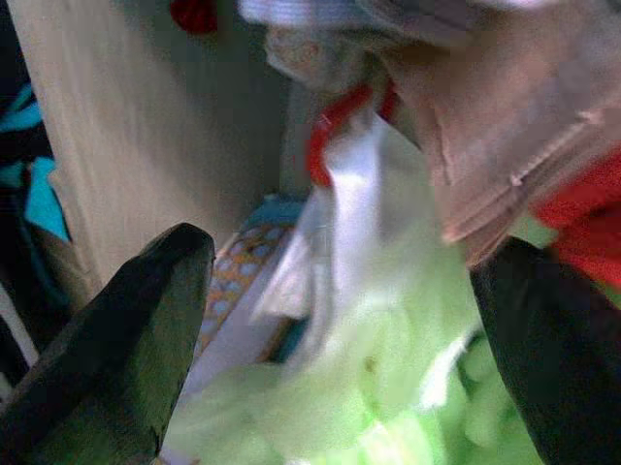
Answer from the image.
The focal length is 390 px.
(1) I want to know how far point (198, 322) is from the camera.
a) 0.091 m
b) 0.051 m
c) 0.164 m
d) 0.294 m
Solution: a) 0.091 m
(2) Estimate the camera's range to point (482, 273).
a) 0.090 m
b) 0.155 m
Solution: a) 0.090 m
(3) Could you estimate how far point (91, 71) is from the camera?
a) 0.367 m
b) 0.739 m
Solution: a) 0.367 m
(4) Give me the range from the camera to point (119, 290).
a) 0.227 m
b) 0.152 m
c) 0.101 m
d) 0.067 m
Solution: d) 0.067 m
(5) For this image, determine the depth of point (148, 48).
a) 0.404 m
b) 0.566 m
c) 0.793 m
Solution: a) 0.404 m
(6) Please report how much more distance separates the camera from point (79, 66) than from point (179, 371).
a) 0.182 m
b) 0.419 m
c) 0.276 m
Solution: c) 0.276 m
